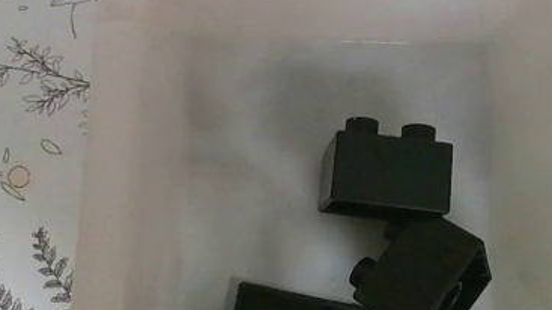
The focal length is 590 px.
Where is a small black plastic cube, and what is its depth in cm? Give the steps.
Pixel: (429, 276)
Opposite edges: (389, 249), (470, 308)
Size in the image = sqrt((470 - 389)**2 + (308 - 249)**2) = 100 px
True size ~ 2.6 cm
Depth = focal length * true size / size in the image = 590 * 2.6 / 100 = 15.3 cm
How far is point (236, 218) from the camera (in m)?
0.187
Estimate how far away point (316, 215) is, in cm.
18.7
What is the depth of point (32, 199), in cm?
19.3
